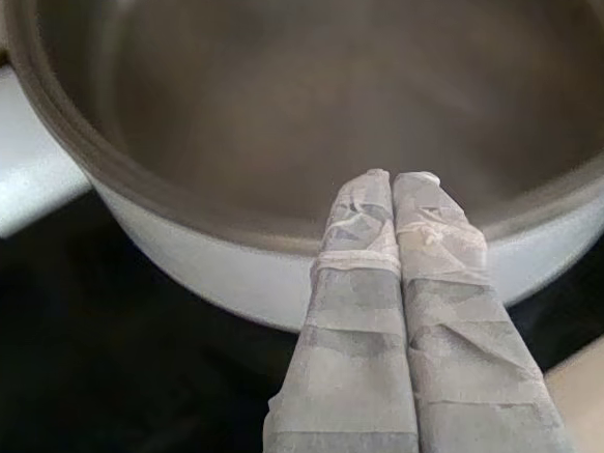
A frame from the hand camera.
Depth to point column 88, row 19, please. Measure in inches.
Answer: The depth of point column 88, row 19 is 14.2 inches.
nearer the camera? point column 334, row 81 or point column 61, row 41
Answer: Looking at point column 334, row 81 and point column 61, row 41, the camera sits closer to point column 61, row 41.
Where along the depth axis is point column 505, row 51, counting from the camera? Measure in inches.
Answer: From the lens, point column 505, row 51 is about 15.6 inches away.
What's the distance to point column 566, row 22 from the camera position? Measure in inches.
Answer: Looking through the camera, point column 566, row 22 is about 15.1 inches away.
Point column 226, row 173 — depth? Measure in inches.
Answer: In this image, the depth of point column 226, row 173 is roughly 14.6 inches.
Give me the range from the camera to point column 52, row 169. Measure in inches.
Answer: Point column 52, row 169 appears at a camera distance of 11.2 inches.
